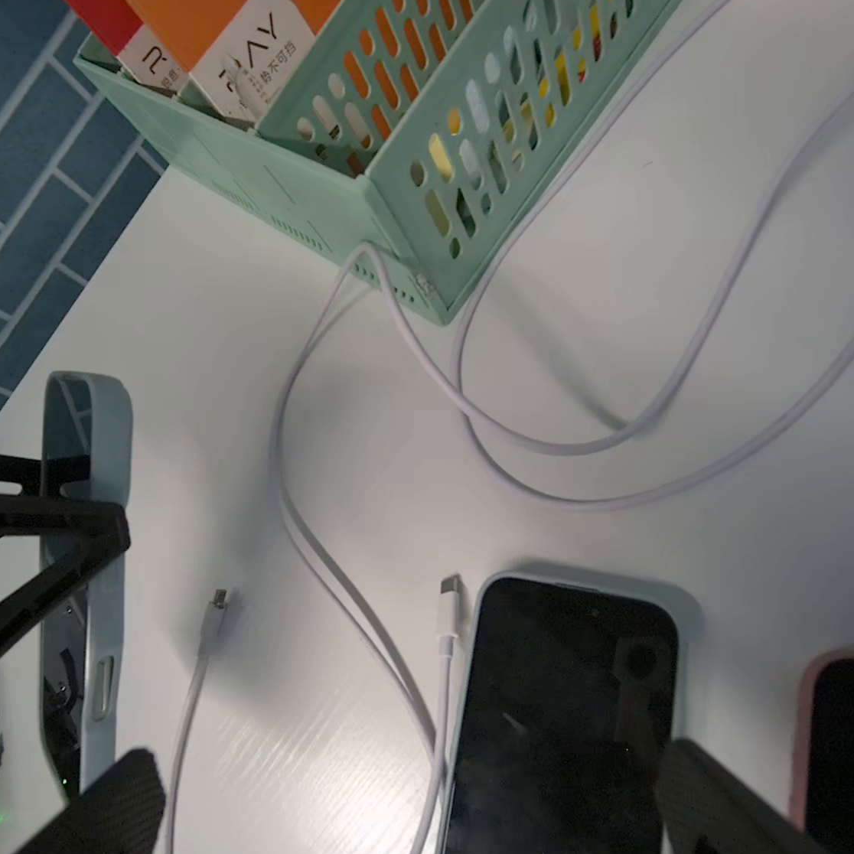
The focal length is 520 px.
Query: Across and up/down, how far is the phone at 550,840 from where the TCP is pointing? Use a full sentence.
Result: You point straight at the phone at 550,840 after moving 5.3 cm to the right and 9.9 cm down.
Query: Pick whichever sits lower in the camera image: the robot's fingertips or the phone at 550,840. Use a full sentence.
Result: In the camera image, the phone at 550,840 appears lower than the robot's fingertips.
